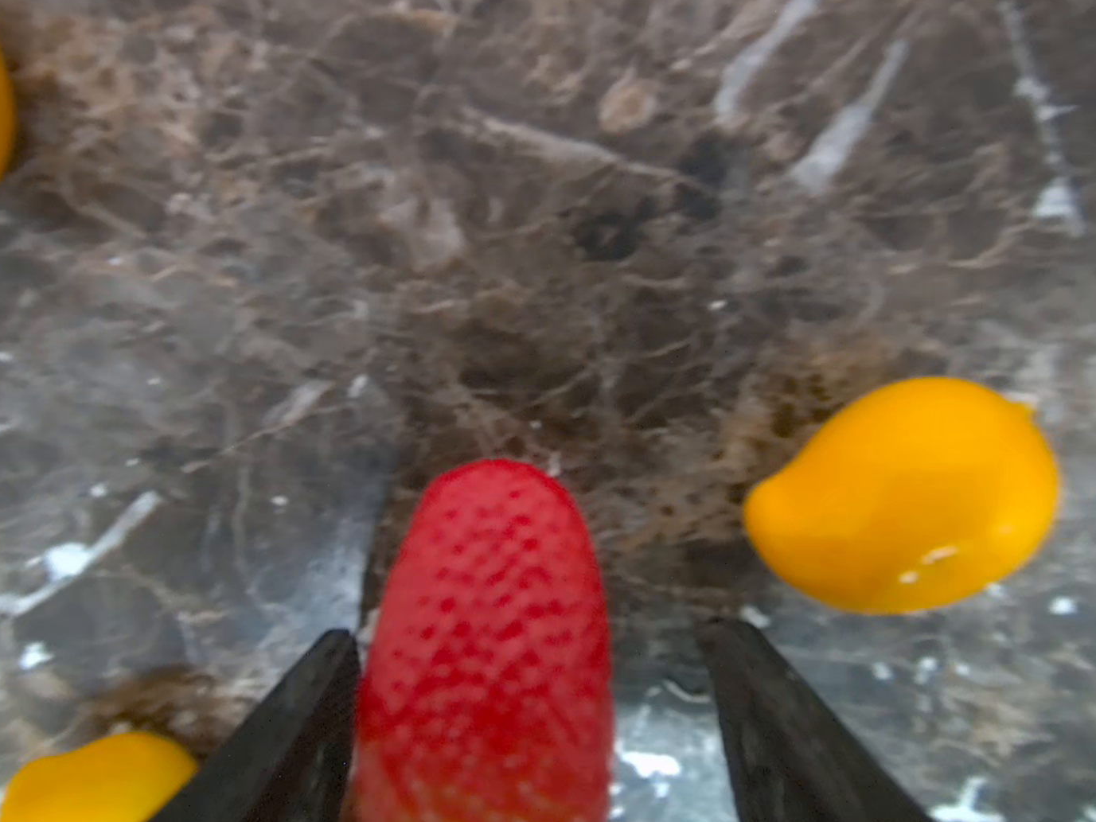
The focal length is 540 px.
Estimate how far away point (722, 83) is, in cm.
8.2
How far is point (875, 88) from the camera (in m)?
0.08
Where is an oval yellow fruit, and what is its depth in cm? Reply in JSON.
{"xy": [909, 507], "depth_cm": 7.1}
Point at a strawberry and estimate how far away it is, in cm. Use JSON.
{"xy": [485, 713], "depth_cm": 7.0}
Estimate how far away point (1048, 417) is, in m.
0.09
